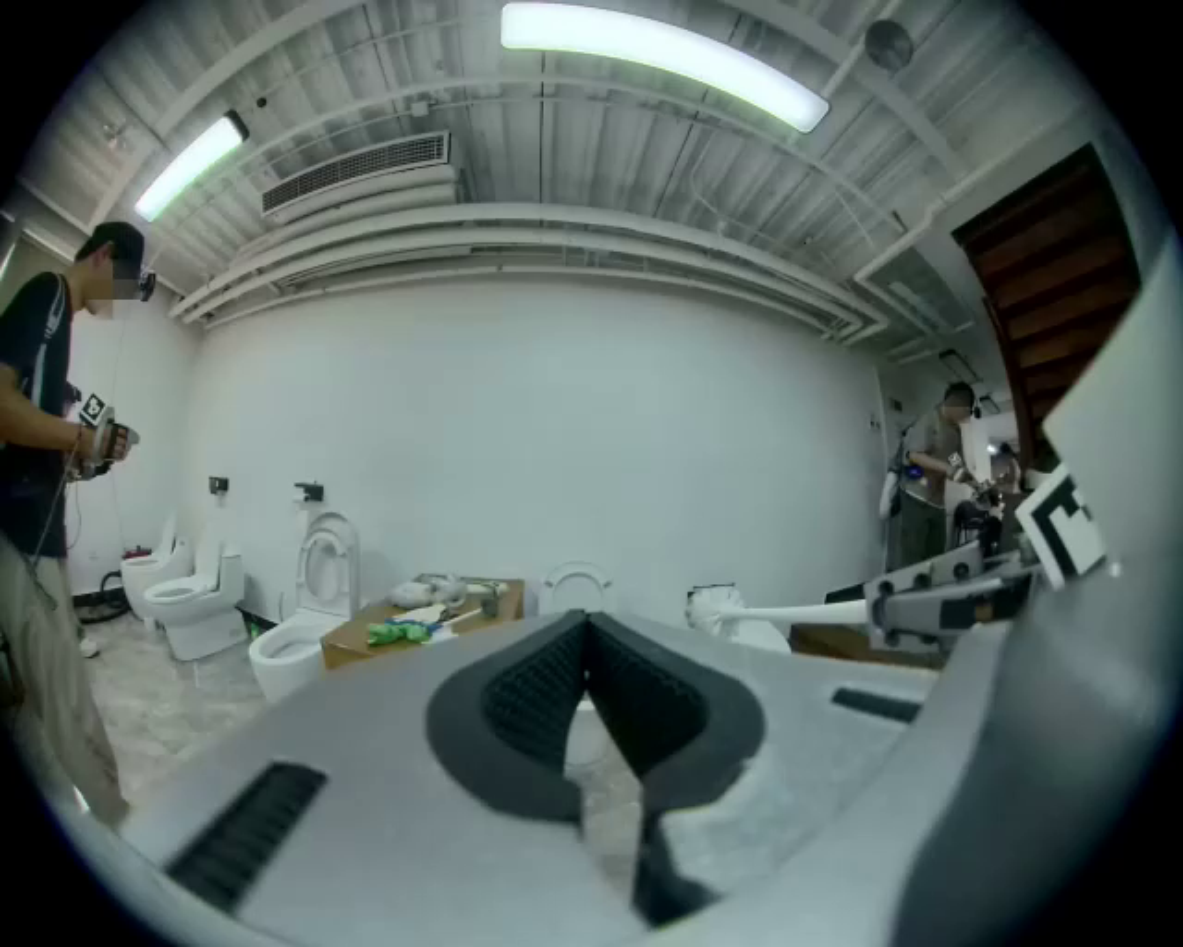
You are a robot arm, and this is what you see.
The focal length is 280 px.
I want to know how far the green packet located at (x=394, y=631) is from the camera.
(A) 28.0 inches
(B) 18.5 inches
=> (A)
